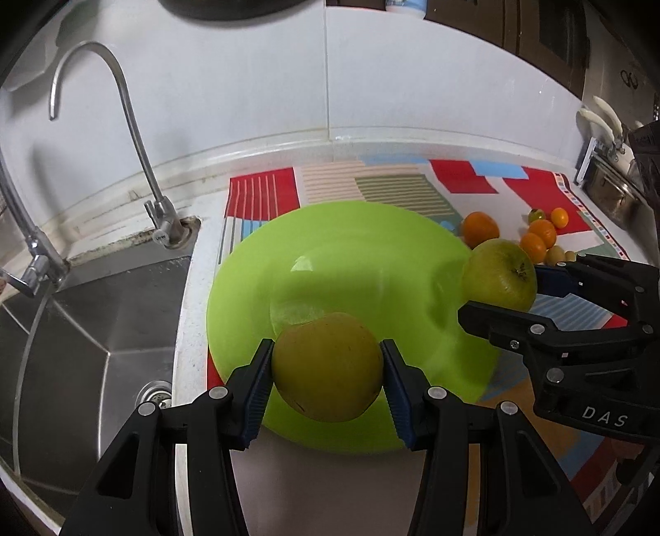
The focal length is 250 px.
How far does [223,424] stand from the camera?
6.4 centimetres

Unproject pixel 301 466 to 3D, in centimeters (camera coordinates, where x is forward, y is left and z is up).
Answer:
(11.3, 1.4, -10.4)

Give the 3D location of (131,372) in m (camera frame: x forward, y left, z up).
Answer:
(0.349, 0.368, -0.173)

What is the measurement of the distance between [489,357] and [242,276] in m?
0.190

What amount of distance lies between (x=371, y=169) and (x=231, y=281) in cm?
24.8

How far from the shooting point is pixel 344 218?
238 mm

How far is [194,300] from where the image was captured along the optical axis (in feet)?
0.654

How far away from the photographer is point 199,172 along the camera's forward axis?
0.298 m

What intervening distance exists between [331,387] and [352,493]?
8.2 centimetres

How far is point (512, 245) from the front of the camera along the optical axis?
0.115 meters

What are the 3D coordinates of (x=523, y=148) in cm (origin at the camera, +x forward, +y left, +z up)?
(35.6, -41.1, 27.6)

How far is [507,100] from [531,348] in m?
0.470

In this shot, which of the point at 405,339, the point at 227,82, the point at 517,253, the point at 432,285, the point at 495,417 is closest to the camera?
the point at 495,417

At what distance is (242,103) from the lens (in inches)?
9.98

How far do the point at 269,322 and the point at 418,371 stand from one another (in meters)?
0.115

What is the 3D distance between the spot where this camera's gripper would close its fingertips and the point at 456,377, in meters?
0.085

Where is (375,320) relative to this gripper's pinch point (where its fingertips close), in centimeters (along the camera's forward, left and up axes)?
(4.6, -3.5, 0.6)

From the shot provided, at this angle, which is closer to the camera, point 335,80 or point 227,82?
point 227,82

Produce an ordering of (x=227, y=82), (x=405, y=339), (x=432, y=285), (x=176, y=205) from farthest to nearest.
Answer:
(x=176, y=205) > (x=227, y=82) > (x=432, y=285) > (x=405, y=339)

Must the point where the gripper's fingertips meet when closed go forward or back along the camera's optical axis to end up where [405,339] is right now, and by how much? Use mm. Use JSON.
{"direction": "forward", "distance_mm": 35}

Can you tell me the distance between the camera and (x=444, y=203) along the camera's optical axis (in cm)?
28.4

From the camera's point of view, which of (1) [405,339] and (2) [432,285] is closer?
(1) [405,339]

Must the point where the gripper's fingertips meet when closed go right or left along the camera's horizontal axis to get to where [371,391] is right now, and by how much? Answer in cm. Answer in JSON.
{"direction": "right", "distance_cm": 1.8}

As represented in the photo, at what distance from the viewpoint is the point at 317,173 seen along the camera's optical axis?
31.5cm

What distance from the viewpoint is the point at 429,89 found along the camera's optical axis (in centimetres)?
27.2

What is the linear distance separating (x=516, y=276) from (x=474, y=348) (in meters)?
0.063

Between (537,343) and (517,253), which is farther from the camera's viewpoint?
(517,253)
